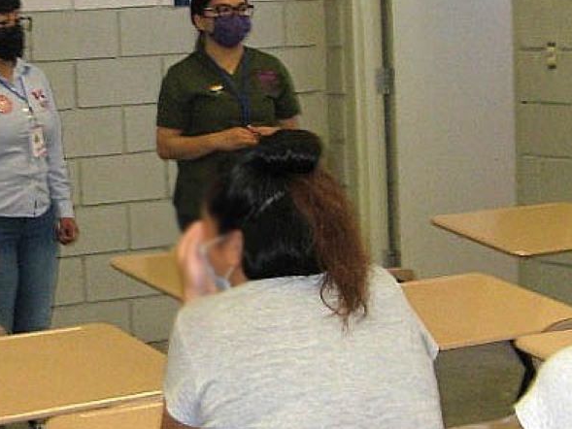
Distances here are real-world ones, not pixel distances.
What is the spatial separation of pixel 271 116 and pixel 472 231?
2.55 feet

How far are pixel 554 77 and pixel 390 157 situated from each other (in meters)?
1.23

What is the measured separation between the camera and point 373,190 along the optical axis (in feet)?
24.4

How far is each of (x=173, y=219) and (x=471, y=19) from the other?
1.98 metres

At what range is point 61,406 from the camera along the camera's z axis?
3.25m

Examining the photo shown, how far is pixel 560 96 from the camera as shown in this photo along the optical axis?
20.7 ft

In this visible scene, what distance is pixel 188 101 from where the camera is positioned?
5435 millimetres

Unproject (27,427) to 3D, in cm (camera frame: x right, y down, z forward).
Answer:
(-84, 69, 571)

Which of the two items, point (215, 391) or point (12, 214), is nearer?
point (215, 391)

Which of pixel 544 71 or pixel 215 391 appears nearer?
pixel 215 391

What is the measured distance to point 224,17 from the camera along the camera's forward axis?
540 cm

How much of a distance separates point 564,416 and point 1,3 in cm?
326

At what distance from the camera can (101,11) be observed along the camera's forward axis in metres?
6.90

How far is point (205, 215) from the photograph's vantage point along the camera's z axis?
2872 mm

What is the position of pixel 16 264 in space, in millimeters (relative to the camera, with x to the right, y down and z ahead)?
(-794, 147, 5212)

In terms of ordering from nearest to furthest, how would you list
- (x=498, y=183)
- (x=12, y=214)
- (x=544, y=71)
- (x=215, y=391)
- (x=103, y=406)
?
(x=215, y=391), (x=103, y=406), (x=12, y=214), (x=544, y=71), (x=498, y=183)

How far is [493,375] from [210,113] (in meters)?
1.56

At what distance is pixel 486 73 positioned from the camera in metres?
7.50

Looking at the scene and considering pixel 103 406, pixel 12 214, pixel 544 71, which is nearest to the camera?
pixel 103 406

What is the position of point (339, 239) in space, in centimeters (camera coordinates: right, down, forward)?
(8, 4, 257)

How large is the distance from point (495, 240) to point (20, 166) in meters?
1.53

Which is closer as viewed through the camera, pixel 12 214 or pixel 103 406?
pixel 103 406

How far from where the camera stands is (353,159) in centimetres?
739
